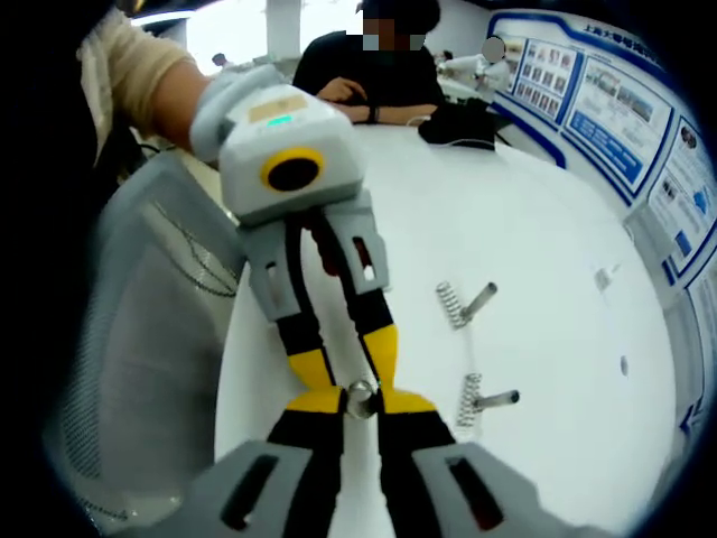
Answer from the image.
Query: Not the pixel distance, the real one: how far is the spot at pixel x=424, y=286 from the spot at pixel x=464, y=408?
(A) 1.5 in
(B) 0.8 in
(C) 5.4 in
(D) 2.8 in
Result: (C)
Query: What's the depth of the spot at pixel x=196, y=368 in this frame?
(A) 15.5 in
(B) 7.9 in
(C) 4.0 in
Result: (B)
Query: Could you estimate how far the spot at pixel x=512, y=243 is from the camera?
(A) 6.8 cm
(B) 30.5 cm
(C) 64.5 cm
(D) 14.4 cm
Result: (B)
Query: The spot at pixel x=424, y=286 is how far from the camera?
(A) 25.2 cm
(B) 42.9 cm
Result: (A)
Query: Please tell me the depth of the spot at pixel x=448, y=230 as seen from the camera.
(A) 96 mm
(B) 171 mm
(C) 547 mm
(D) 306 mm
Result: (D)
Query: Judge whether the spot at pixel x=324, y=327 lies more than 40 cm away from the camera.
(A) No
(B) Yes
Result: (A)
